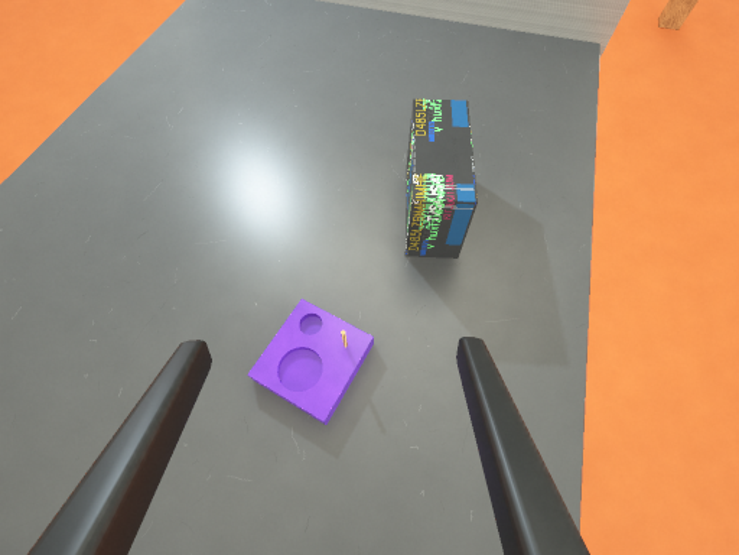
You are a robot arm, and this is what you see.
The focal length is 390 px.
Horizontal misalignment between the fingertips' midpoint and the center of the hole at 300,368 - 0.094 m
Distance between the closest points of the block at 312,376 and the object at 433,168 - 0.109 m
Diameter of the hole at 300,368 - 0.043 m
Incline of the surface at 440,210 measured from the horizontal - 90°
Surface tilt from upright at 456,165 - 90°
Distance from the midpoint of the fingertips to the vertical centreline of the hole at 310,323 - 0.128 m
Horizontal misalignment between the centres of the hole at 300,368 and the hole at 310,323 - 0.046 m
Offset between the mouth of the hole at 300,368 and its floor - 0.007 m
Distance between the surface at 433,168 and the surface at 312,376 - 0.233 m
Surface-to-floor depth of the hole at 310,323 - 0.008 m
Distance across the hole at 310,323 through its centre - 0.023 m
